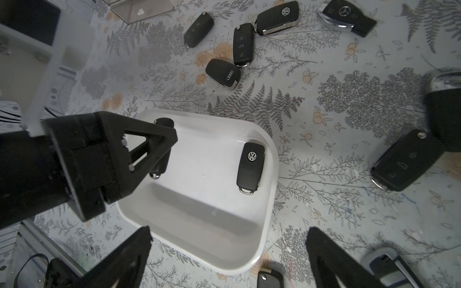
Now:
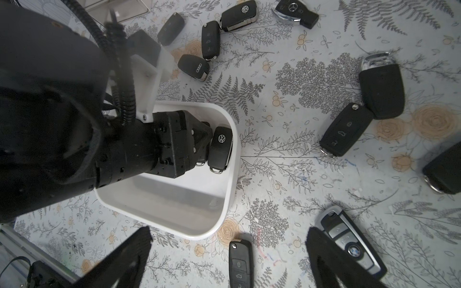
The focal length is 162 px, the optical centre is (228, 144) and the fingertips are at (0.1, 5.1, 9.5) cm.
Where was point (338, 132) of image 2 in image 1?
[398, 164]
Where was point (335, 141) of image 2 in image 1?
[393, 174]
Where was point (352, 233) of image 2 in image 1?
[411, 284]
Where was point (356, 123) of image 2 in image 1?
[422, 155]
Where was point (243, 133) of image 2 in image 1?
[277, 151]
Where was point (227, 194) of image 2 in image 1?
[266, 224]
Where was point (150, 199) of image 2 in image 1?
[171, 212]
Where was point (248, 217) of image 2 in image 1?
[280, 245]
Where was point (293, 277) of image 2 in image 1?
out of view
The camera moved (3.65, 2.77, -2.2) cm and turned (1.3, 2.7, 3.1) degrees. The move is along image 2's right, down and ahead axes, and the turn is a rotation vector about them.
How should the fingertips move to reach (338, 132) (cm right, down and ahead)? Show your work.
Same point in image 1: (398, 164)
Lens distortion: small
Without the rotation = (398, 164) rotated by (-1.3, -2.7, -3.1) degrees = (384, 158)
Parallax in x = 384 - 338 = 46 px
Pixels from centre = 384 - 228 = 156 px
Depth = (focal length * move right - pixels from centre * move ahead) / parallax = (162 * 3.65 - 156 * (-2.2)) / 46 = (591.3 - (-343.2)) / 46 = 934.5 / 46 = 20.3 cm
Right of the camera ~ 13.9 cm
Down from the camera ~ -1.3 cm
Offset = (right, down, depth) - fingertips = (13.9, -1.3, 20.3) - (0.1, 5.1, 9.5) = (13.8, -6.4, 10.8) cm
Between the fingers? no
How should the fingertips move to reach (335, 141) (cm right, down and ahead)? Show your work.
Same point in image 1: (393, 174)
Lens distortion: small
Without the rotation = (393, 174) rotated by (-1.3, -2.7, -3.1) degrees = (380, 168)
Parallax in x = 380 - 335 = 45 px
Pixels from centre = 380 - 228 = 152 px
Depth = (focal length * move right - pixels from centre * move ahead) / parallax = (162 * 3.65 - 152 * (-2.2)) / 45 = (591.3 - (-334.4)) / 45 = 925.7 / 45 = 20.6 cm
Right of the camera = (x - centre x) * depth / focal length = (335 - 228) * 20.6 / 162 = 13.6 cm
Down from the camera = (y - centre y) * depth / focal length = (141 - 144) * 20.6 / 162 = -0.4 cm
Offset = (right, down, depth) - fingertips = (13.6, -0.4, 20.6) - (0.1, 5.1, 9.5) = (13.5, -5.5, 11.1) cm
Between the fingers? no
